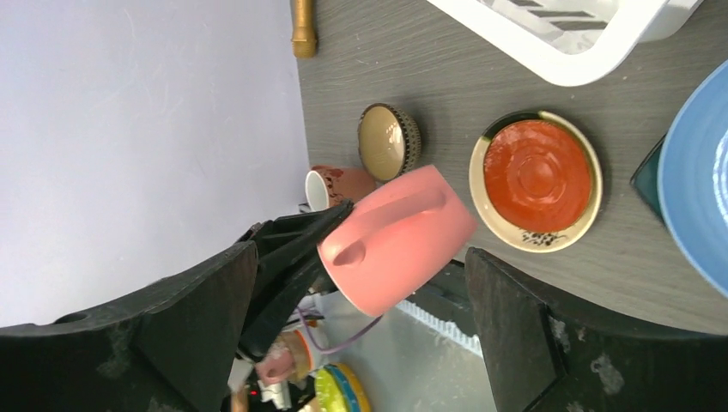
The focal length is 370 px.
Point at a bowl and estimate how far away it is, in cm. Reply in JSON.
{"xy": [529, 239], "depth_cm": 40.7}
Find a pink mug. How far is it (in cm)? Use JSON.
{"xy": [408, 227], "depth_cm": 24.8}
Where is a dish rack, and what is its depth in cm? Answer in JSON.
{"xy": [569, 38], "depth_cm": 23.5}
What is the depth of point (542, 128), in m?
0.363
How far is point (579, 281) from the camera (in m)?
0.386
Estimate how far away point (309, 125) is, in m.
0.821
